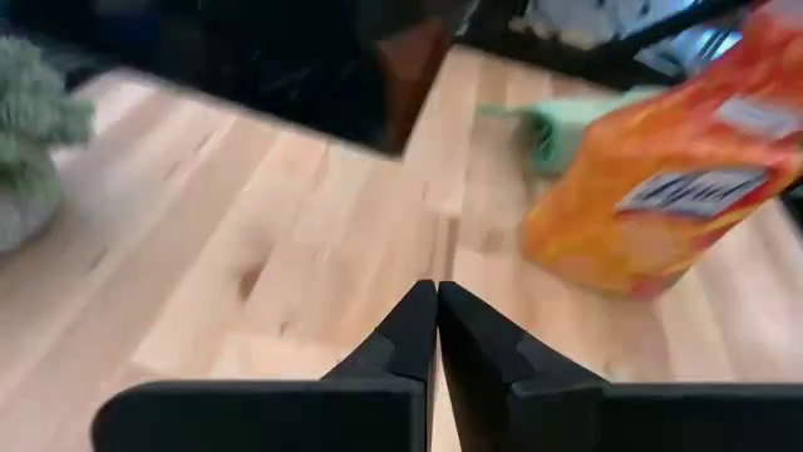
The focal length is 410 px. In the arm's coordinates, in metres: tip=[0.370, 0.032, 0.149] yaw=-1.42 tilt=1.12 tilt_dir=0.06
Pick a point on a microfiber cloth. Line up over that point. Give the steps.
Microfiber cloth: pixel (558, 118)
Going straight down, the gripper lands: below the picture
Offset right in the picture ≈ 0.155 m
Offset up in the picture ≈ 0.283 m
Picture right, in the arm's axes = (cos(yaw), sin(yaw)) = (cos(-1.42), sin(-1.42)) = (0.150, -0.989)
Picture up, in the arm's axes = (-sin(yaw), cos(yaw)) = (0.989, 0.150)
Move = offset right × picture right + offset up × picture up = 0.155 × (0.150, -0.989) + 0.283 × (0.989, 0.150) = (0.303, -0.111) m
Goal = tip + move = (0.370, 0.032) + (0.303, -0.111) = (0.673, -0.079) m
Length of the move = √(0.303² + (-0.111)²) = 0.323 m
Lined up before moving (within 0.02 m)? 0.323 ≥ 0.02, so no
